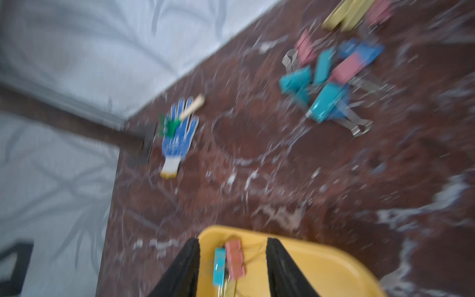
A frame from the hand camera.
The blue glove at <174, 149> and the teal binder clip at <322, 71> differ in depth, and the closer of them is the teal binder clip.
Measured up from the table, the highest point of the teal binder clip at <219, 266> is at 2.9 centimeters.
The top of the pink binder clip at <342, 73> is 3.3 centimeters above the table.
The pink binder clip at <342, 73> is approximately 2.7 centimeters in width.
